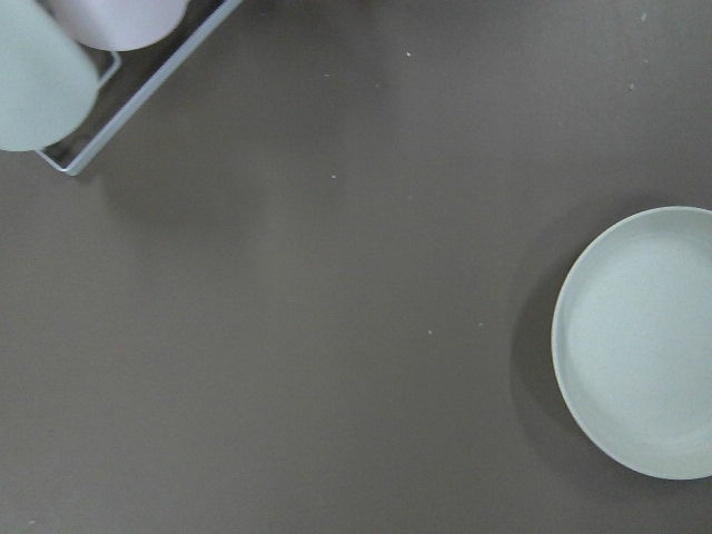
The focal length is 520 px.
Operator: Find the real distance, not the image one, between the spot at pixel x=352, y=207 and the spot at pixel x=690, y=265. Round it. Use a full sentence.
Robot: The distance separating the spot at pixel x=352, y=207 and the spot at pixel x=690, y=265 is roughly 27 cm.
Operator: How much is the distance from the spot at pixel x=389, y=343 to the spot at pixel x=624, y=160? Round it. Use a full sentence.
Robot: The 3D distance between the spot at pixel x=389, y=343 and the spot at pixel x=624, y=160 comes to 24 cm.
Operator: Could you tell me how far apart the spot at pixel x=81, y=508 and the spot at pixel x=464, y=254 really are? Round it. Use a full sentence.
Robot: The spot at pixel x=81, y=508 and the spot at pixel x=464, y=254 are 33 cm apart.
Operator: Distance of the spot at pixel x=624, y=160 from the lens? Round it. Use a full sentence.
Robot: The camera is separated from the spot at pixel x=624, y=160 by 41 cm.
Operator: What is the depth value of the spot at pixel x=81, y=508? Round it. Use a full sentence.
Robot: The spot at pixel x=81, y=508 sits 37 cm from the camera.
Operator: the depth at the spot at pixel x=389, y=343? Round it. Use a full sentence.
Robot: The camera sees the spot at pixel x=389, y=343 at a depth of 39 cm.
